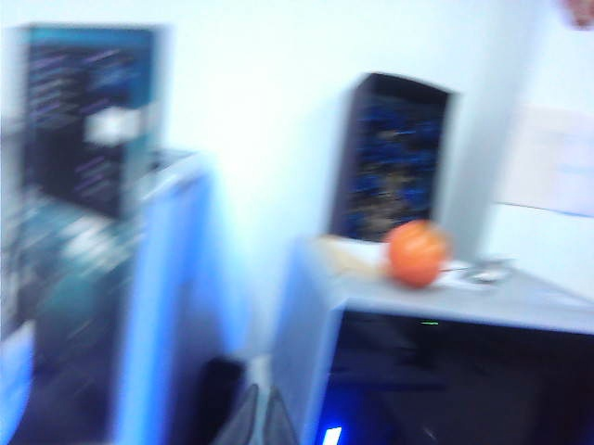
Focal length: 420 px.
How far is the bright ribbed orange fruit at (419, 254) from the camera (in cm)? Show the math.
True span ≈ 7.7 cm
Edge pixels: (417, 221), (421, 286)
Span in pixels = √((421 - 417)² + (286 - 221)²) = 65 px
Distance from the camera = focal length · true span / span in pixels = 420 · 7.7 / 65 = 49.8 cm
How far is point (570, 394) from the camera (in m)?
0.487
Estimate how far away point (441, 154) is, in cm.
92.3
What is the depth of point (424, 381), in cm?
44.5
